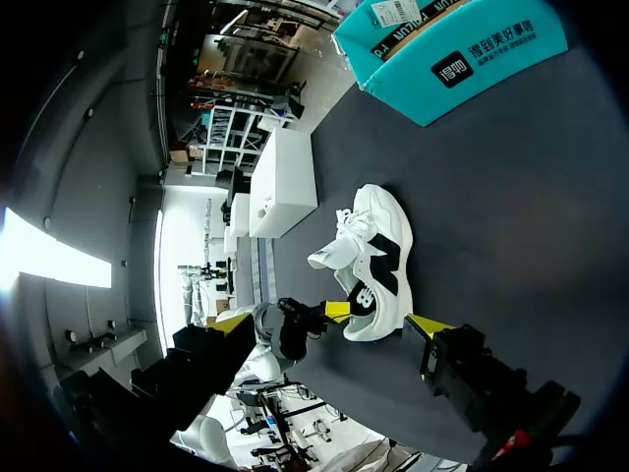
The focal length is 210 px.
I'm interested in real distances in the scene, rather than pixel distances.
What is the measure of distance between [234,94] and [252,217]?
286.1 centimetres

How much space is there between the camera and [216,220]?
4.277 m

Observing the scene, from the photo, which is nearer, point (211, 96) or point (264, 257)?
point (264, 257)

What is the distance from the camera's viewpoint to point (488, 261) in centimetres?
22.8

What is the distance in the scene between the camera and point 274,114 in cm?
287.2

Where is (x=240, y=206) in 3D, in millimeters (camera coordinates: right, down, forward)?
(-732, -289, 1572)

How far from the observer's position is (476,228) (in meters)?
0.247

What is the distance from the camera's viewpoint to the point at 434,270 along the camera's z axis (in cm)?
30.6

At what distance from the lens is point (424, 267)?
0.326 m

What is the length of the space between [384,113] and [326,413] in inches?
118.55

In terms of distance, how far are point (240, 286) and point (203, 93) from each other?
2.959m

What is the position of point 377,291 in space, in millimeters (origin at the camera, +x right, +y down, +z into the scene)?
(76, 77, 311)

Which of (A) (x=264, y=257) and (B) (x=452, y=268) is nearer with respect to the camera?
(B) (x=452, y=268)

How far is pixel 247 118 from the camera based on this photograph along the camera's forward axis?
131.77 inches

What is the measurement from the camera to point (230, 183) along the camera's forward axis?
3.878m

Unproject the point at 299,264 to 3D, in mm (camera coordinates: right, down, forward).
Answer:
(-110, 80, 749)

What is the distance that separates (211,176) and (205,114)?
2.143 m

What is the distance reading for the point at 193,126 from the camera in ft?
7.991

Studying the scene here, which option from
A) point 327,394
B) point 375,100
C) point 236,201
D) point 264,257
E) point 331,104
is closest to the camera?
point 375,100

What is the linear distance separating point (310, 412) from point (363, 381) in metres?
3.044

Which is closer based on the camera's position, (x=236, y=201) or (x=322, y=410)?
(x=236, y=201)

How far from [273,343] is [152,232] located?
5.079m

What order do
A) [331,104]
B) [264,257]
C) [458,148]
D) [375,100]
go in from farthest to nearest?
1. [331,104]
2. [264,257]
3. [375,100]
4. [458,148]
